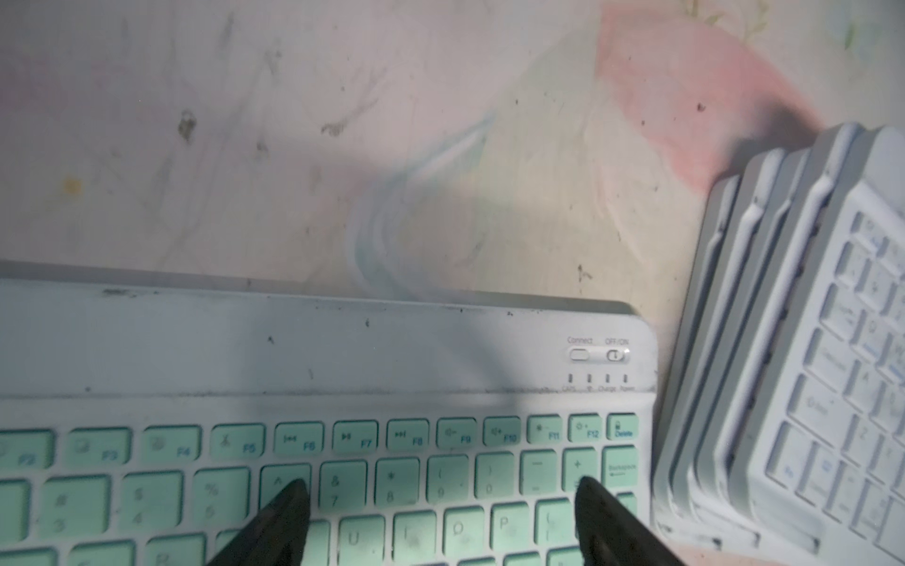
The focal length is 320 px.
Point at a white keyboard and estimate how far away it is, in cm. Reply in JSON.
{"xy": [441, 417], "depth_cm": 10.1}
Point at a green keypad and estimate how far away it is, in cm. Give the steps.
Pixel: (218, 486)
Endpoints: (220, 469), (220, 525)
Size in pixels = 525 - 469 = 56 px
Physical size ≈ 1.5 cm
Depth = focal length × physical size / size in pixels = 320 × 1.5 / 56 = 8.6 cm
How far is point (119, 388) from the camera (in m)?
0.084
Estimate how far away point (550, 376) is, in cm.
11.1
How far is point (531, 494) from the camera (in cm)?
10.5
